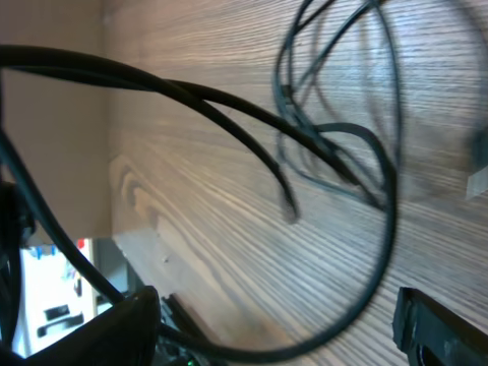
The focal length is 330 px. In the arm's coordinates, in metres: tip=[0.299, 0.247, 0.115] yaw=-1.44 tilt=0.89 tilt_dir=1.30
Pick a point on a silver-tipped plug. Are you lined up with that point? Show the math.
Silver-tipped plug: pixel (481, 170)
Where the gripper would land, going straight down: (459, 229)
Offset right in the picture ~ 0.008 m
Offset up in the picture ~ 0.033 m
Picture right, in the arm's axes = (cos(yaw), sin(yaw)) = (cos(-1.44), sin(-1.44)) = (0.130, -0.991)
Picture up, in the arm's axes = (-sin(yaw), cos(yaw)) = (0.991, 0.130)
Move = offset right * picture right + offset up * picture up = 0.008 * (0.130, -0.991) + 0.033 * (0.991, 0.130) = (0.034, -0.004) m
Target = tip + move = (0.299, 0.247) + (0.034, -0.004) = (0.333, 0.243) m
Distance to move = sqrt(0.034**2 + (-0.004)**2) = 0.034 m
Lined up (within 0.02 m)? 0.034 >= 0.02, so no
